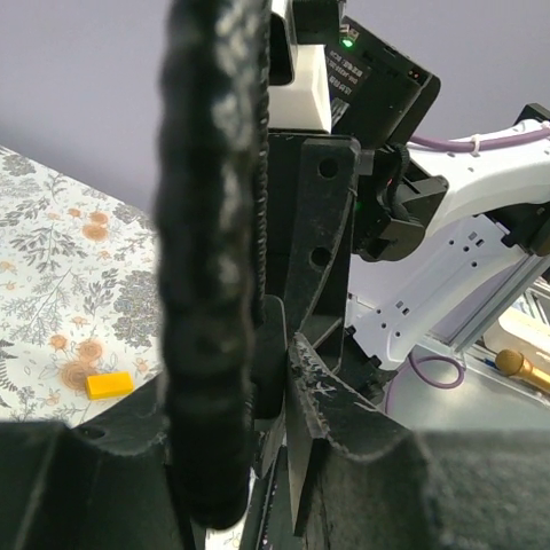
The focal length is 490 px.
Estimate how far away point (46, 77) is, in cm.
80.7
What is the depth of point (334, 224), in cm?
18.2
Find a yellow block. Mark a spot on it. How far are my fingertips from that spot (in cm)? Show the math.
Where the fingertips would meet: pixel (249, 342), depth ≈ 14.9 cm
Yellow block: pixel (110, 384), depth ≈ 57.1 cm
Forward = object depth − fingertip depth = 57.1 − 14.9 = 42.2 cm
Right of the fingertips ≈ -16.7 cm
Down from the fingertips ≈ 10.2 cm
Total distance = √(forward² + right² + down²) = √(42.2² + (-16.7)² + 10.2²) = 46.5 cm
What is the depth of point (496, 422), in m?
0.811
